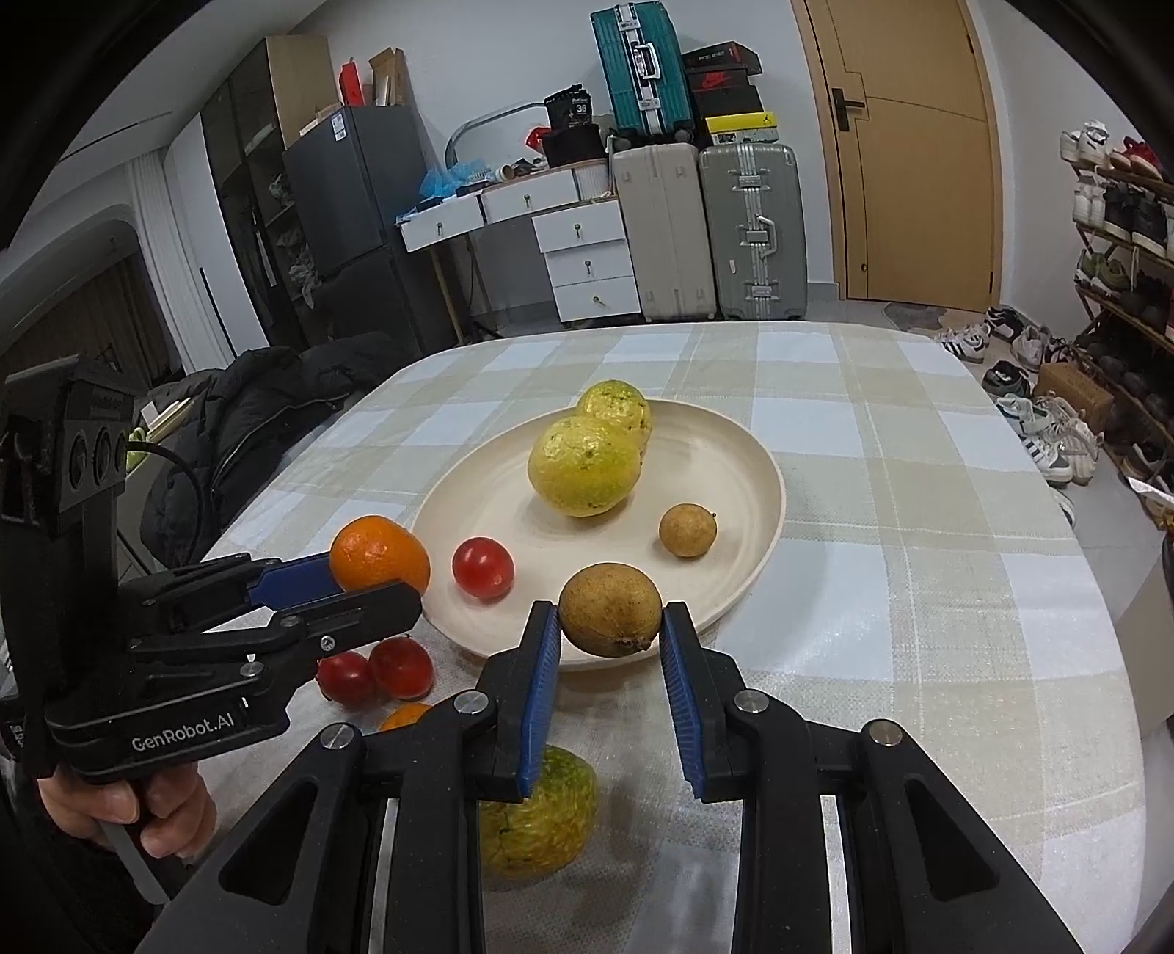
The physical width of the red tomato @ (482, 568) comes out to 3.2 cm.
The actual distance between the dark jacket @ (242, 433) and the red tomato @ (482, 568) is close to 71.4 cm.
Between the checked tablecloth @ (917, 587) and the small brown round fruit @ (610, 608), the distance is 15.4 cm.
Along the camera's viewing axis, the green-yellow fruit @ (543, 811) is 10.3 cm out.
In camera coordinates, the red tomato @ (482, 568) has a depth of 20.2 cm.
